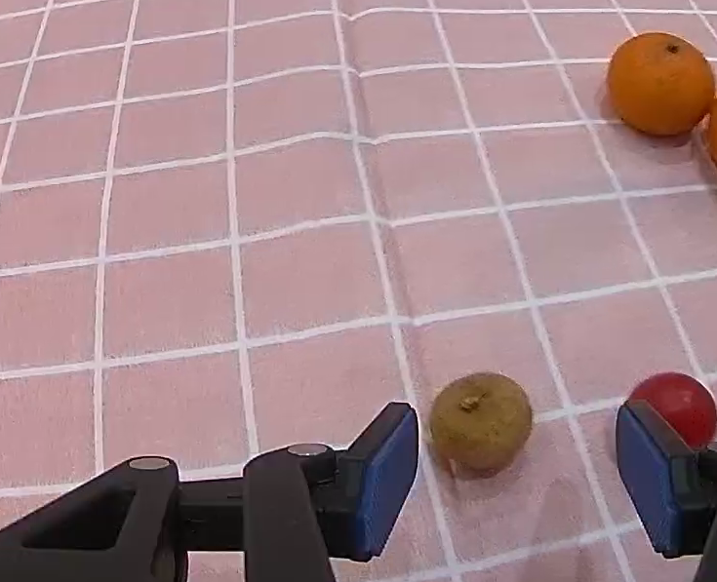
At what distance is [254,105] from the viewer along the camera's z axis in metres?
0.271

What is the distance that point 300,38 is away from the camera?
29.2 cm

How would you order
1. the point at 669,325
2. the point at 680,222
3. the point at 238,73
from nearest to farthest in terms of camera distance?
the point at 669,325 → the point at 680,222 → the point at 238,73

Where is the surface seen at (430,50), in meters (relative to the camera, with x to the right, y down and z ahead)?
(0.028, -0.101, 0.292)

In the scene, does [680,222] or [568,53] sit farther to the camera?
[568,53]

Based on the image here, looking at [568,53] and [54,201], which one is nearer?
[54,201]

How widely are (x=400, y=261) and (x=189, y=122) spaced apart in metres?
0.101

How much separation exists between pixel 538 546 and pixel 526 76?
0.623 ft

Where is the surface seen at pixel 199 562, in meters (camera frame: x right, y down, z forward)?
(-0.044, 0.071, 0.180)

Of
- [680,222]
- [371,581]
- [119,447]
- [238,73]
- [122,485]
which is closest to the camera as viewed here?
[122,485]

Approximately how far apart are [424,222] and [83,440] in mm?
131

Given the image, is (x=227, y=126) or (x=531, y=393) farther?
(x=227, y=126)

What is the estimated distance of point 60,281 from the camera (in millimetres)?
229

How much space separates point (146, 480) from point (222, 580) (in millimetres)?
94

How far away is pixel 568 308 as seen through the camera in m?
0.224

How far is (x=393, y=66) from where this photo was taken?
0.286m

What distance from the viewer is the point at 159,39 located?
0.296 metres

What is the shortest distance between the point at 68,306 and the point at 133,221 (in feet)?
0.123

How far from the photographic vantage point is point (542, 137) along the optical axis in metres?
0.265

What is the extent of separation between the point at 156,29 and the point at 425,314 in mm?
182

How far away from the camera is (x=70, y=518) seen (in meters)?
0.087

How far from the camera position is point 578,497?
190 mm

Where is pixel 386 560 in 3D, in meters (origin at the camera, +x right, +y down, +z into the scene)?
(0.005, 0.070, 0.182)
